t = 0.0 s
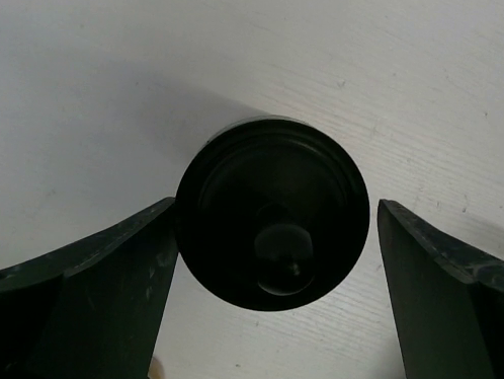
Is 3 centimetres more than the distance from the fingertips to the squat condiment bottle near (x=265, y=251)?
no
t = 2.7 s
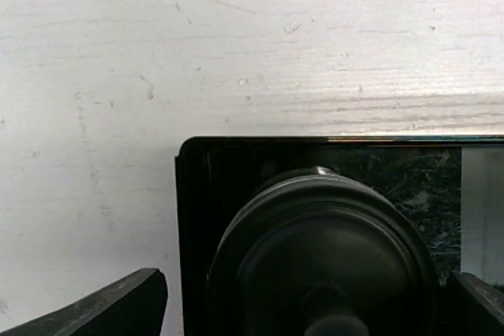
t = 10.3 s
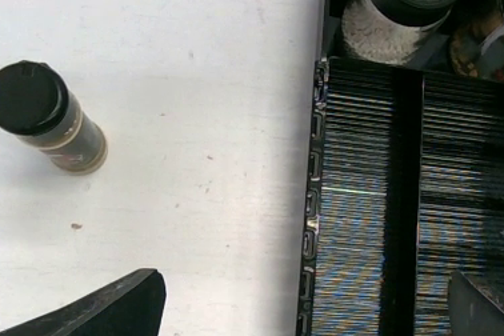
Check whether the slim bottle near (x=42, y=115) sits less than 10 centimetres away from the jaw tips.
no
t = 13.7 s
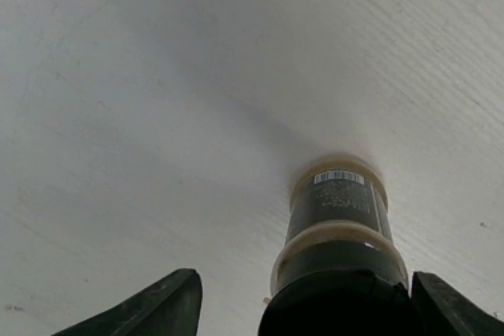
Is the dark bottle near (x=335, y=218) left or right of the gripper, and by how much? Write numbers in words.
one centimetre to the right
